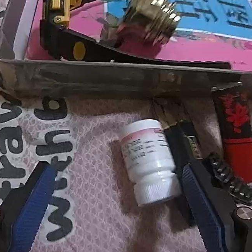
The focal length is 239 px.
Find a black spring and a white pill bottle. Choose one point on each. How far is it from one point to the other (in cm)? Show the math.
Black spring: at (230, 178), depth ≈ 13.0 cm
White pill bottle: at (150, 161), depth ≈ 12.3 cm
Difference across the image ≈ 5.4 cm
Depth difference = 13.0 − 12.3 = 0.7 cm
Straight-line distance = √(difference across the image² + depth difference²) = √(5.4² + 0.7²) = 5.4 cm
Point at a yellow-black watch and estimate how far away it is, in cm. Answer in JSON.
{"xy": [63, 13], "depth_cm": 12.6}
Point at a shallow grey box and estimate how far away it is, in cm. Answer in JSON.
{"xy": [125, 79], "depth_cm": 13.6}
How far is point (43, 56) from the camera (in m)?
0.15
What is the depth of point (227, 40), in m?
0.19
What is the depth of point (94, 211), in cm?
12.4
